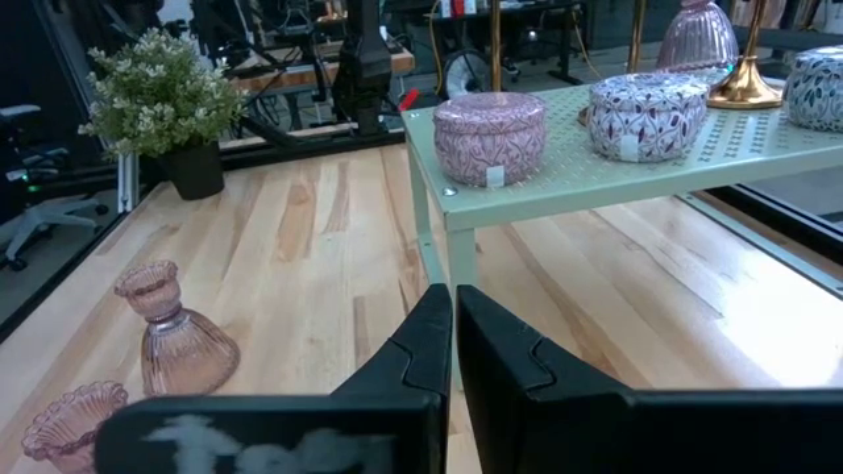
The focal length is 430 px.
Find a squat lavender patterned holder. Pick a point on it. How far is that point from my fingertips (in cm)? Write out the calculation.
Where the fingertips would meet: at (459, 307), depth ≈ 10.9 cm
Squat lavender patterned holder: at (490, 123), depth ≈ 21.5 cm
Forward = object depth − fingertip depth = 21.5 − 10.9 = 10.6 cm
Right of the fingertips ≈ 2.6 cm
Down from the fingertips ≈ -7.4 cm
Total distance = √(forward² + right² + down²) = √(10.6² + 2.6² + (-7.4)²) = 13.2 cm
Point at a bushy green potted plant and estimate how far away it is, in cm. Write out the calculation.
Position in the image: (167, 103)
Opposite edges: (136, 154), (195, 53)
Span in pixels = √((195 − 136)² + (154 − 53)²) = 117 px
Physical span ≈ 14.9 cm
Depth = focal length × physical span ÷ span in pixels = 430 × 14.9 ÷ 117 = 54.8 cm
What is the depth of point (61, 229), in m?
2.320
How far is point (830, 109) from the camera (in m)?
0.242
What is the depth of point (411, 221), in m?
0.496
